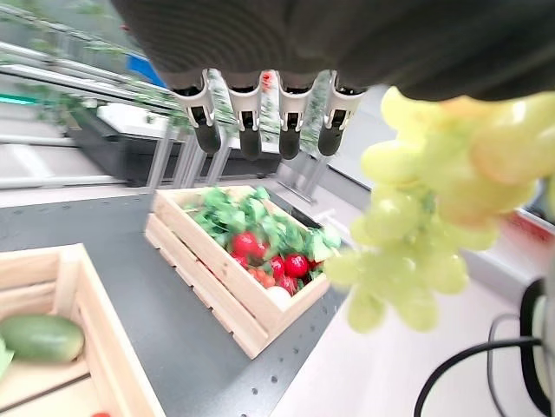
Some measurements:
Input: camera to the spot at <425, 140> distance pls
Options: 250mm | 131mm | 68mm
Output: 131mm
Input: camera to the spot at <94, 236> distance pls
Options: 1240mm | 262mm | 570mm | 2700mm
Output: 570mm
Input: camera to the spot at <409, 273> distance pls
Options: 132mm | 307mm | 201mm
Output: 132mm
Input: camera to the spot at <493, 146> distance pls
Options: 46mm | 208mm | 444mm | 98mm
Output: 98mm
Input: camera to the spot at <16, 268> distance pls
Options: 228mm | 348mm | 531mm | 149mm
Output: 348mm
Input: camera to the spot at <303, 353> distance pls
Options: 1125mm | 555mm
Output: 555mm
